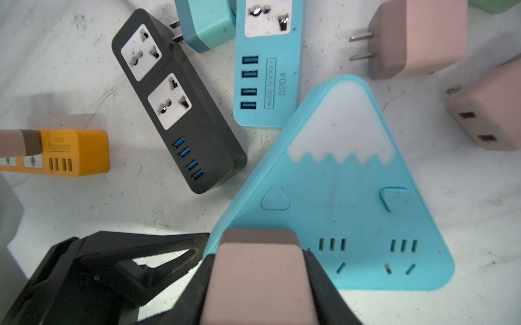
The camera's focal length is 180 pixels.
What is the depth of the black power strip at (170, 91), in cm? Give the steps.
Physical size ≈ 15.9 cm
Edge pixels: (127, 20), (224, 181)
Apparent size = √((224 - 127)² + (181 - 20)²) = 188 px
Depth = focal length × physical size / apparent size = 180 × 15.9 / 188 = 15.2 cm
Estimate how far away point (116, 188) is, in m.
0.224
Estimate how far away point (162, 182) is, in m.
0.205
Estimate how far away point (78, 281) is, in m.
0.109
